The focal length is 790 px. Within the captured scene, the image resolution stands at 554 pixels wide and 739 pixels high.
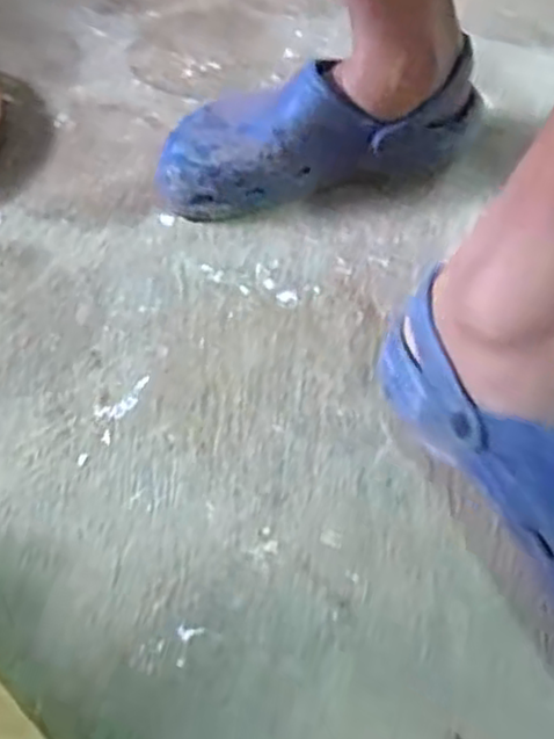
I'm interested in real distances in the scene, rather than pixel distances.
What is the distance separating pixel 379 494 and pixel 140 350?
7.00 inches

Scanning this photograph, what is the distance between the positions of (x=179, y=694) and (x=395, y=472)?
0.17 meters

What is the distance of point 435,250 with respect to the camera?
1.993 ft

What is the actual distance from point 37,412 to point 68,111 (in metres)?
0.29

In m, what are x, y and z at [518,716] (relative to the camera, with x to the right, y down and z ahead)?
(0.116, 0.166, 0.448)

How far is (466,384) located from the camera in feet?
1.47

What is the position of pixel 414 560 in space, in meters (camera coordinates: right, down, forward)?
(0.075, 0.104, 0.489)

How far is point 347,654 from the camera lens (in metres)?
0.46

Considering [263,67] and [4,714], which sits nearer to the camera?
[4,714]

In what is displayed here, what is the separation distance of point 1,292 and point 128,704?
0.914 feet

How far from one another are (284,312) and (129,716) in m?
0.26

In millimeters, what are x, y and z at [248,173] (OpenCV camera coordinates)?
(-21, -147, 575)

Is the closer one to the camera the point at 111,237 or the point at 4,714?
the point at 4,714

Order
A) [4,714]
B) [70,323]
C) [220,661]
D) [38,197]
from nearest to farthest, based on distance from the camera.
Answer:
[4,714]
[220,661]
[70,323]
[38,197]

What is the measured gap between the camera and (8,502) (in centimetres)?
48.1

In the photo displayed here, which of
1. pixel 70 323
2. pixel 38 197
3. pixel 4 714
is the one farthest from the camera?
pixel 38 197

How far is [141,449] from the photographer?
506mm

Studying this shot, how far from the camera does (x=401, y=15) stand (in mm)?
503

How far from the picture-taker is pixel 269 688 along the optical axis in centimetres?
44.7

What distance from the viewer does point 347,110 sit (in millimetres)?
568

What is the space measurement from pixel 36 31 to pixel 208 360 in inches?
16.23

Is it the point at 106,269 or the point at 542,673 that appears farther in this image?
the point at 106,269

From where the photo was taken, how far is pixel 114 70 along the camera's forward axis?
0.69m
